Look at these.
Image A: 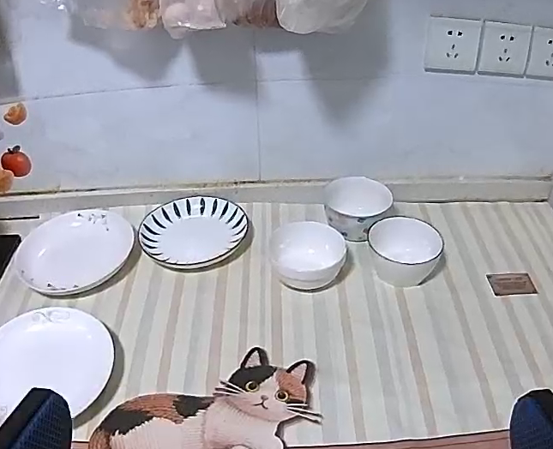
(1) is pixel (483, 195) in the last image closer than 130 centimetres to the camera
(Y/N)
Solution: Y
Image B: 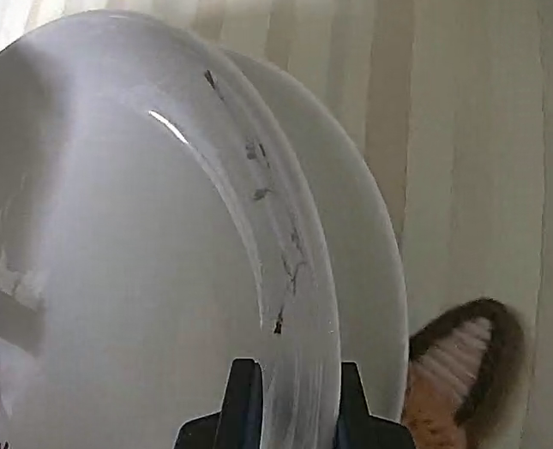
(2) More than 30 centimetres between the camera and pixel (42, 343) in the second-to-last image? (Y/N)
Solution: Y
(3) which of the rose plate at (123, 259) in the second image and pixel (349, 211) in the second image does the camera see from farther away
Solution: the rose plate at (123, 259) in the second image
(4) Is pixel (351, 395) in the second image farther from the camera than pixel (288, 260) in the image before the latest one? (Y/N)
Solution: N
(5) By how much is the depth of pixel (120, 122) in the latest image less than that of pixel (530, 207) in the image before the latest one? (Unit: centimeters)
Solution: 73.9 centimetres
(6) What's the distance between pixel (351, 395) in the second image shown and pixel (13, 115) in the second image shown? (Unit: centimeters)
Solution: 15.1 centimetres
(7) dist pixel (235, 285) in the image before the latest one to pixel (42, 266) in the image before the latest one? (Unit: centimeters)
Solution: 32.9 centimetres
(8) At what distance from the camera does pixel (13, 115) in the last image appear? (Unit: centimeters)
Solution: 17.1 centimetres
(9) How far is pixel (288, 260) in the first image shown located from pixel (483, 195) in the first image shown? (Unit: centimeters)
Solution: 39.3 centimetres
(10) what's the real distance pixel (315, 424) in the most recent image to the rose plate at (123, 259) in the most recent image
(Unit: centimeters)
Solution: 9.3 centimetres
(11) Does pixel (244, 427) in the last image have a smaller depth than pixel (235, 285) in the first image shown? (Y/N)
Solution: Y
